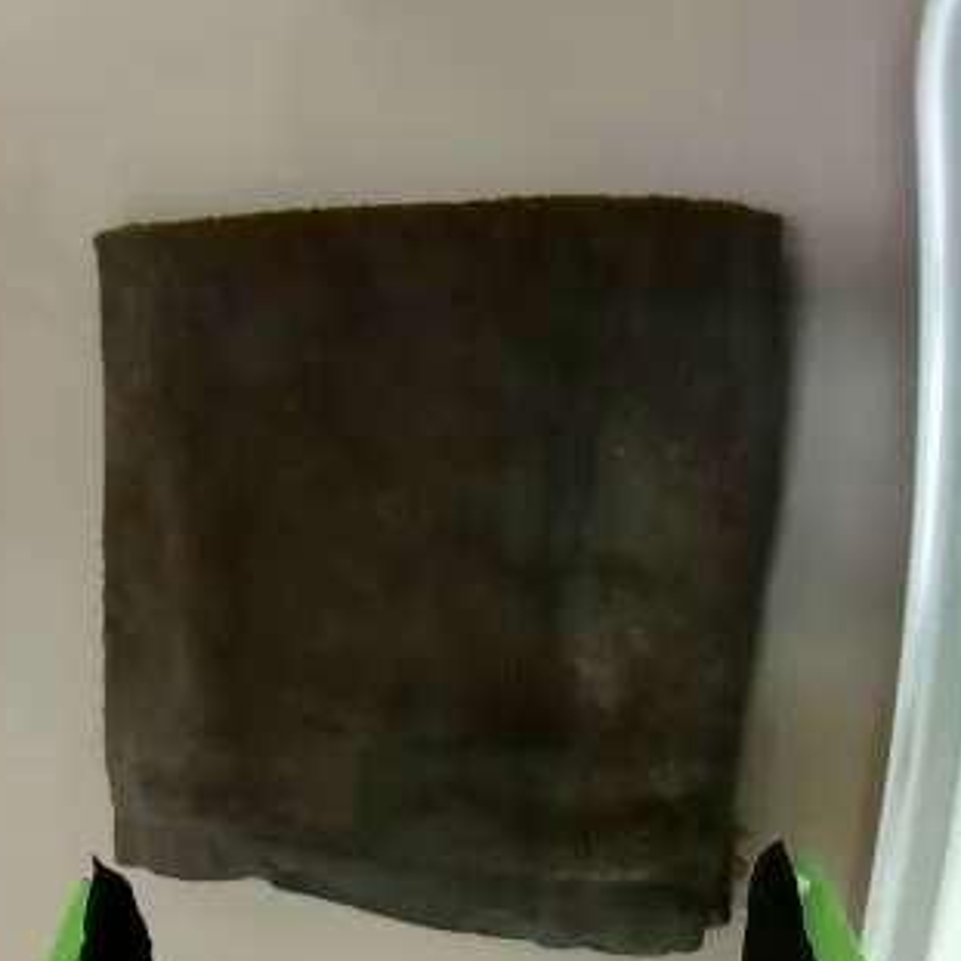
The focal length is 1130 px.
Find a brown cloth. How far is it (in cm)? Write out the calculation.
Position in the image: (446, 455)
Edge pixels: (441, 205), (441, 925)
Apparent size = 925 - 205 = 720 px
True size: about 16.4 cm
Distance = focal length * true size / apparent size = 1130 * 16.4 / 720 = 25.7 cm
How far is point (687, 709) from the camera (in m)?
0.22
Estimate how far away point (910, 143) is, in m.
0.20
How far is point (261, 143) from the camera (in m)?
0.26
